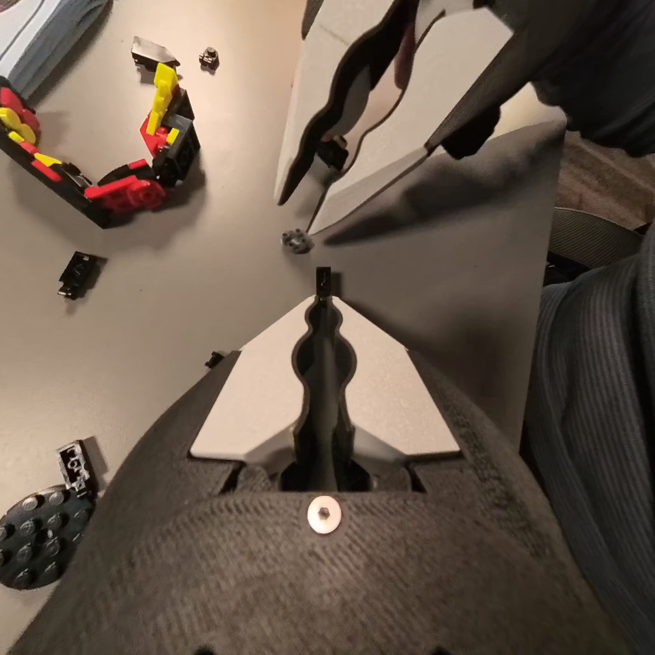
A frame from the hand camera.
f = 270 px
Find the depth of the grey table at (177, 301). I need it in centimetres. No need to be exact. Answer: 14cm
Is pixel (121, 3) further back in the scene than pixel (514, 129)? (Y/N) Answer: N
camera to pixel (511, 14) distance pls
I need it in centimetres. No need to be exact. Answer: 9cm
quick check: pixel (264, 547) or pixel (35, 83) closer to cam? Answer: pixel (264, 547)
which is deeper pixel (192, 93) or pixel (433, 607) Answer: pixel (192, 93)
